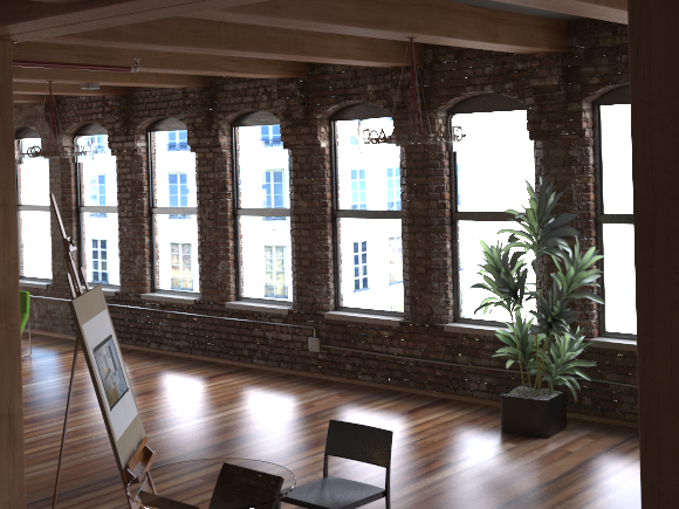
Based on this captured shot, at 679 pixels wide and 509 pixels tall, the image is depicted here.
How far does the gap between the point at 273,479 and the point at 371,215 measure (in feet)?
20.1

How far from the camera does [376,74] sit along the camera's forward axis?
10.0 meters

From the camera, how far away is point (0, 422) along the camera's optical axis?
637 cm

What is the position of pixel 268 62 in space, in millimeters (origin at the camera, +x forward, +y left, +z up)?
(10158, 702, 1903)

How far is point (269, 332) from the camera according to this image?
1133 cm

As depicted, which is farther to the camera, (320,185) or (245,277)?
(245,277)

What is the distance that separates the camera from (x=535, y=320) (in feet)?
28.1

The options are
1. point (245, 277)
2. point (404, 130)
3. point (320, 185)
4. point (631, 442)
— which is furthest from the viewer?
point (245, 277)

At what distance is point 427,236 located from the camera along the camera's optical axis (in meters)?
9.89

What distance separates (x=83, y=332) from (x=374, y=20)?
2741 millimetres

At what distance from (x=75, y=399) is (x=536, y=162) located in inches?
196

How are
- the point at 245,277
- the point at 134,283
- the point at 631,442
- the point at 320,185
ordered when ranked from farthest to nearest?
1. the point at 134,283
2. the point at 245,277
3. the point at 320,185
4. the point at 631,442

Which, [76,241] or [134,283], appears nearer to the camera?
[134,283]

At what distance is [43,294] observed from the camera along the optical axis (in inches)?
551

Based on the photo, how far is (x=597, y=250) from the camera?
28.2 feet

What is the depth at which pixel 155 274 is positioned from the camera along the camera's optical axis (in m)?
12.7

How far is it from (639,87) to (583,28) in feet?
17.9

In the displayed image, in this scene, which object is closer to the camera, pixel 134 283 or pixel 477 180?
pixel 477 180

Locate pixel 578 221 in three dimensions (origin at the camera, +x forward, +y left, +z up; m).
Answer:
(8.92, -2.04, 0.28)

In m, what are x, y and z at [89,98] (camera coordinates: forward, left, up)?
(12.95, 3.17, 1.97)

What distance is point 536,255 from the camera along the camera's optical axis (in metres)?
8.41

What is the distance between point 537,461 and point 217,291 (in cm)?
498

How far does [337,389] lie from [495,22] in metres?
4.19
